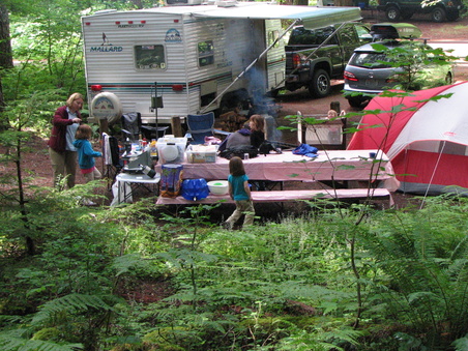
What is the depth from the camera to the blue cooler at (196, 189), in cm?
799.2
